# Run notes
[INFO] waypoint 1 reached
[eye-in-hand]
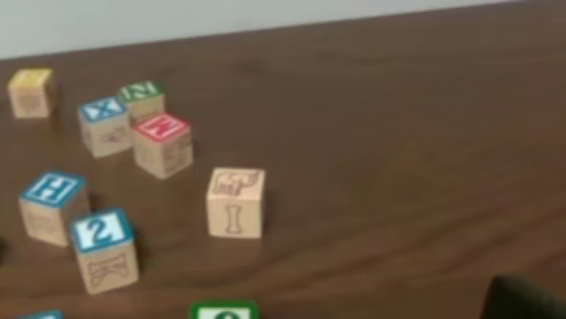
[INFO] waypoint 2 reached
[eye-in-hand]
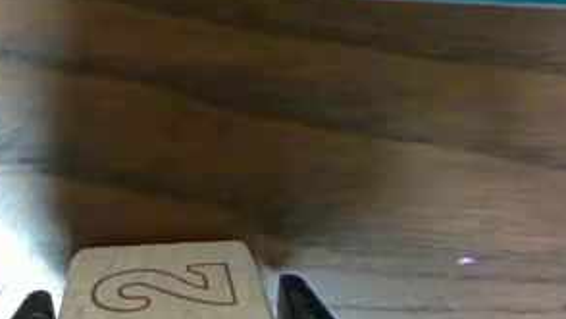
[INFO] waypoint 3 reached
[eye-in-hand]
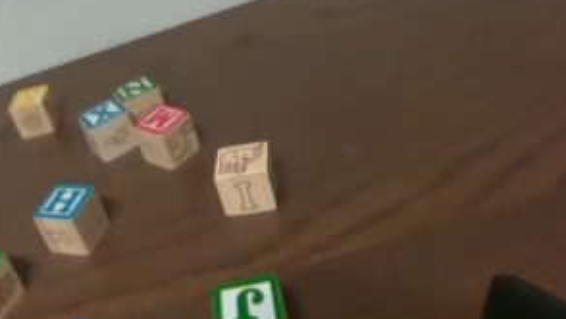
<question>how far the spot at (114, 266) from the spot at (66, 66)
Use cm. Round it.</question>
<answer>Approx. 31 cm.</answer>
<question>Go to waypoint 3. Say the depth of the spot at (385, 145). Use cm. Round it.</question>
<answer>Approx. 40 cm.</answer>
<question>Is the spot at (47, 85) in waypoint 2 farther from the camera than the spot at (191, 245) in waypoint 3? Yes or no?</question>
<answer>No.</answer>
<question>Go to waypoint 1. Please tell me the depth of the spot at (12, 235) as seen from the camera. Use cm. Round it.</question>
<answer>Approx. 37 cm.</answer>
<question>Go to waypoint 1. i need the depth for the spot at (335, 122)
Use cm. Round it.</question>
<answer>Approx. 48 cm.</answer>
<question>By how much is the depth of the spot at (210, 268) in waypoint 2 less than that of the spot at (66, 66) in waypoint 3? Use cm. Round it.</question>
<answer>49 cm.</answer>
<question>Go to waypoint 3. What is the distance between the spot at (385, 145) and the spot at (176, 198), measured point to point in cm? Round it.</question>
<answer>Approx. 13 cm.</answer>
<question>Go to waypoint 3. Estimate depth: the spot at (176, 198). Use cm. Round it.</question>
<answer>Approx. 39 cm.</answer>
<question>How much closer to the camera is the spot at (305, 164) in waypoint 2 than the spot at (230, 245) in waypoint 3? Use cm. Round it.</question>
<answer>25 cm.</answer>
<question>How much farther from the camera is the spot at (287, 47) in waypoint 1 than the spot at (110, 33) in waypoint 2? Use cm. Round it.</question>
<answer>50 cm.</answer>
